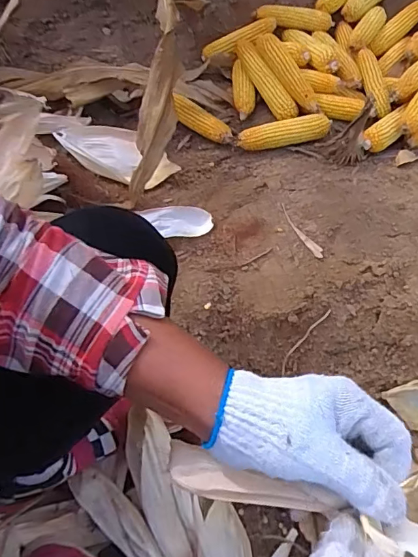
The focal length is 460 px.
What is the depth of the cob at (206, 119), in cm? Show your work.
Edge pixels: (173, 101), (232, 141)
Real size ≈ 15.7 cm
Apparent size = sqrt((232 - 173)^2 + (141 - 101)^2) = 71 px
Depth = focal length * real size / apparent size = 460 * 15.7 / 71 = 101.7 cm
